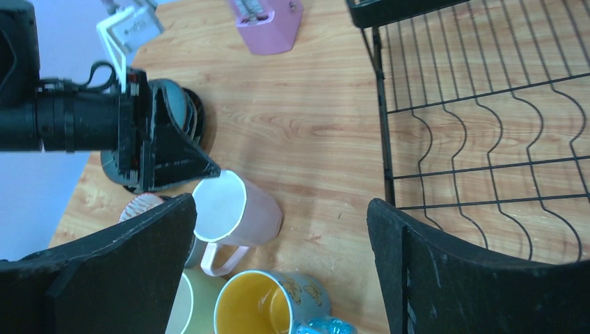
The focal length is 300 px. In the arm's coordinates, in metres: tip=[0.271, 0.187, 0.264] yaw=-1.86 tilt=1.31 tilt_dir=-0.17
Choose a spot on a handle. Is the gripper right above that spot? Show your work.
Handle: at (213, 271)
Where the gripper would land: (374, 256)
Error right in the picture ≈ -0.167 m
Error up in the picture ≈ -0.018 m
Picture right, in the arm's axes = (cos(yaw), sin(yaw)) = (cos(-1.86), sin(-1.86)) = (-0.285, -0.958)
Picture up, in the arm's axes = (-sin(yaw), cos(yaw)) = (0.958, -0.285)
Move = error right * picture right + error up * picture up = -0.167 * (-0.285, -0.958) + (-0.018) * (0.958, -0.285) = (0.030, 0.165) m
Goal = tip + move = (0.271, 0.187) + (0.030, 0.165) = (0.301, 0.352) m
Length of the move = sqrt(0.030^2 + 0.165^2) = 0.168 m
Lined up (within 0.02 m)? 0.168 >= 0.02, so no
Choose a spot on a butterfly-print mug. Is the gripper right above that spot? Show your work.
Butterfly-print mug: at (271, 302)
Where the gripper would land: (374, 256)
Error right in the picture ≈ -0.122 m
Error up in the picture ≈ -0.051 m
Picture right, in the arm's axes = (cos(yaw), sin(yaw)) = (cos(-1.86), sin(-1.86)) = (-0.285, -0.958)
Picture up, in the arm's axes = (-sin(yaw), cos(yaw)) = (0.958, -0.285)
Move = error right * picture right + error up * picture up = -0.122 * (-0.285, -0.958) + (-0.051) * (0.958, -0.285) = (-0.014, 0.131) m
Goal = tip + move = (0.271, 0.187) + (-0.014, 0.131) = (0.257, 0.318) m
Length of the move = sqrt((-0.014)^2 + 0.131^2) = 0.132 m
Lined up (within 0.02 m)? 0.132 >= 0.02, so no
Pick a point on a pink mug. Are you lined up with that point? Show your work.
Pink mug: at (240, 225)
Where the gripper would land: (374, 256)
Error right in the picture ≈ -0.121 m
Error up in the picture ≈ 0.027 m
Picture right, in the arm's axes = (cos(yaw), sin(yaw)) = (cos(-1.86), sin(-1.86)) = (-0.285, -0.958)
Picture up, in the arm's axes = (-sin(yaw), cos(yaw)) = (0.958, -0.285)
Move = error right * picture right + error up * picture up = -0.121 * (-0.285, -0.958) + 0.027 * (0.958, -0.285) = (0.060, 0.108) m
Goal = tip + move = (0.271, 0.187) + (0.060, 0.108) = (0.331, 0.295) m
Length of the move = sqrt(0.060^2 + 0.108^2) = 0.124 m
Lined up (within 0.02 m)? 0.124 >= 0.02, so no
